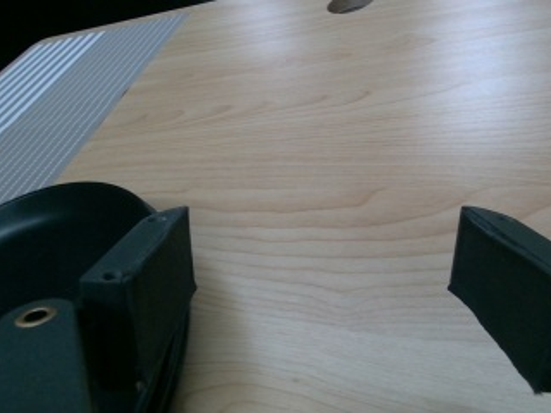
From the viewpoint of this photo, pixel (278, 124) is 285 millimeters away.
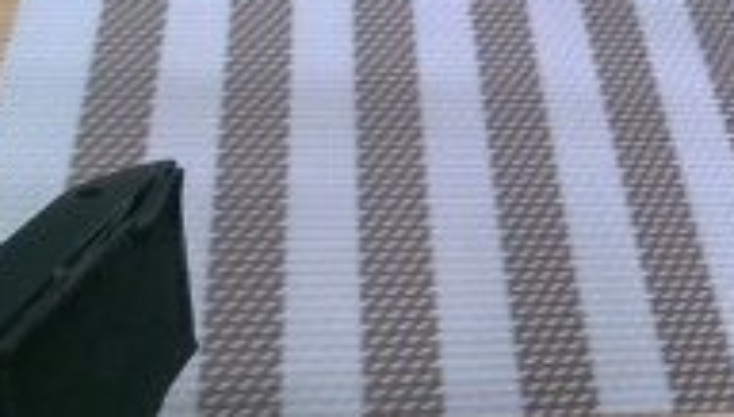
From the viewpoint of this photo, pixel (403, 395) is 122 millimeters away.
